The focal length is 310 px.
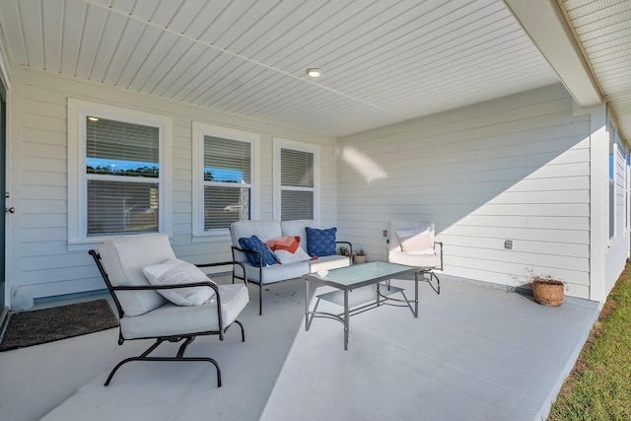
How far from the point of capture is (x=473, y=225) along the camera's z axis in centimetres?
455

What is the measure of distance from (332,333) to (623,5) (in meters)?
3.28

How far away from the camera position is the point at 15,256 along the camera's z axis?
347cm

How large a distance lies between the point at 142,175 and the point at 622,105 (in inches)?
251

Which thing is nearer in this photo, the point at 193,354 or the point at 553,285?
the point at 193,354

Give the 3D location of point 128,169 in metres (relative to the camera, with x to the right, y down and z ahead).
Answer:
(-2.49, -0.55, 4.19)

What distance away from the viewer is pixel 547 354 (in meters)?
2.43

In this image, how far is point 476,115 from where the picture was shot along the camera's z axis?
453 cm

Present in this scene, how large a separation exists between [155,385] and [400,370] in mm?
1647

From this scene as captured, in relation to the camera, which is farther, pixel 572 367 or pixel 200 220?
pixel 200 220

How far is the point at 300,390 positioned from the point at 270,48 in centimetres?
291

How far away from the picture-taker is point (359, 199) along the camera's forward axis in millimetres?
6250

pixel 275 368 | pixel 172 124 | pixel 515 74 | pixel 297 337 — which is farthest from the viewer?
pixel 172 124

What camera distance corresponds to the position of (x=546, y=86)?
3854 mm

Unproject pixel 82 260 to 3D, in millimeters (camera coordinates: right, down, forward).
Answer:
(-2867, 618, 3867)

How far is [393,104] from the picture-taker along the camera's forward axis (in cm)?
459

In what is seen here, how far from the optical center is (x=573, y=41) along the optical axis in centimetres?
240

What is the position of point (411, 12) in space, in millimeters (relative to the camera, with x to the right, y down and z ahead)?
(749, -1545, 2451)

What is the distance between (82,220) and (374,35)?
12.8ft

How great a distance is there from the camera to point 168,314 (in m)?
2.08

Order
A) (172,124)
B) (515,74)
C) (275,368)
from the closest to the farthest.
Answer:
(275,368) < (515,74) < (172,124)

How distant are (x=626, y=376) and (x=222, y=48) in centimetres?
422
